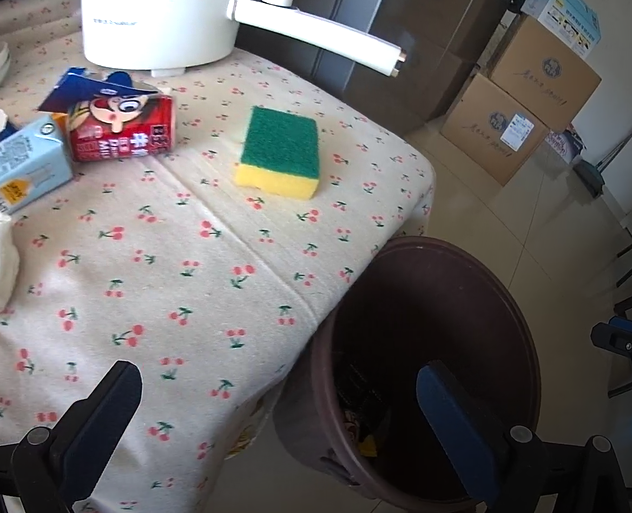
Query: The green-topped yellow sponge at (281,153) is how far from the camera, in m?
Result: Approximately 0.241 meters.
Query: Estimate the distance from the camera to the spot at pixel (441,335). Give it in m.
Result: Approximately 0.411 meters.
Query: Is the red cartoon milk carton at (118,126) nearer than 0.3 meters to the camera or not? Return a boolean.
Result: True
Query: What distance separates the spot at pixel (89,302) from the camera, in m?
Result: Approximately 0.158 meters.
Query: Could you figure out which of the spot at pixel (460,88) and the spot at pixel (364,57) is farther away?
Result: The spot at pixel (460,88).
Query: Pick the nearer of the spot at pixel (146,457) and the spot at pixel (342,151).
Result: The spot at pixel (146,457).
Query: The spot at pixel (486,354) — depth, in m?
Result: Approximately 0.360 meters.
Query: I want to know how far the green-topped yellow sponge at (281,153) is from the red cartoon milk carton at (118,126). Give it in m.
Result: Approximately 0.125 meters.
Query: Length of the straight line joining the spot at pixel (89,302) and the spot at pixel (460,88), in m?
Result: Approximately 1.290 meters.
